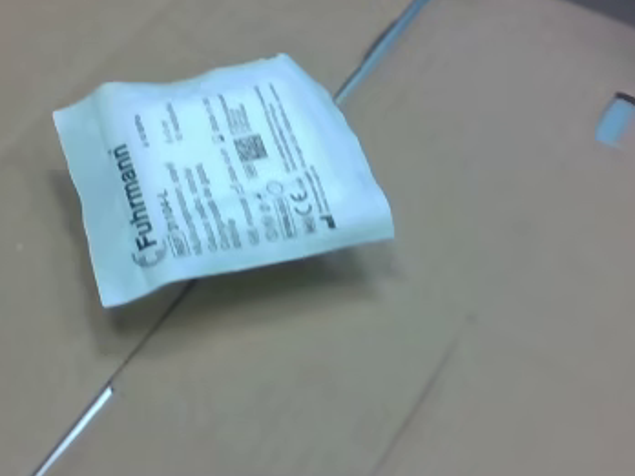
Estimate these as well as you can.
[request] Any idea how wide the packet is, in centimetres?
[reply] 8.4cm
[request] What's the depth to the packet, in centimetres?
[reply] 32.2cm
